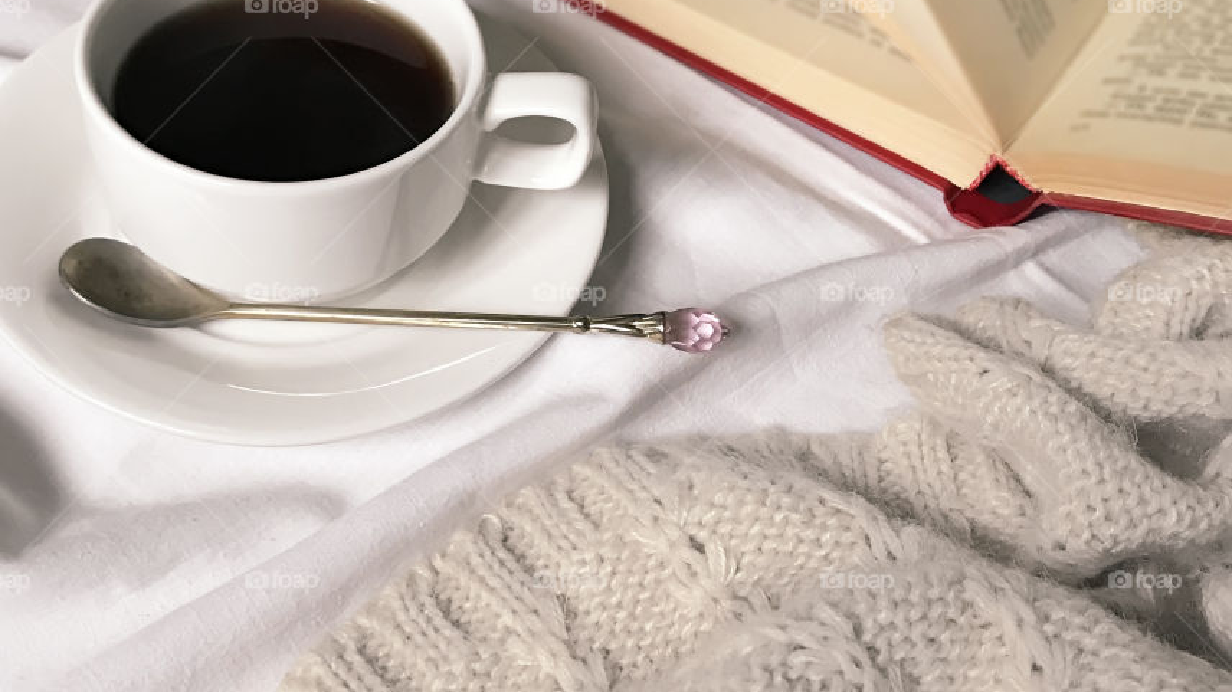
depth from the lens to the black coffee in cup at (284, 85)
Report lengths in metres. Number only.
0.47
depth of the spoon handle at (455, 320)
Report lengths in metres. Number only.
0.45
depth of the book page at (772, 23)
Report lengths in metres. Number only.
0.54
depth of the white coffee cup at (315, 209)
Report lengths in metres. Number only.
0.43
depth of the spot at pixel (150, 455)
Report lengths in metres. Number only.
0.45
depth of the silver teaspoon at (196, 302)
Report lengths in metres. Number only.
0.45
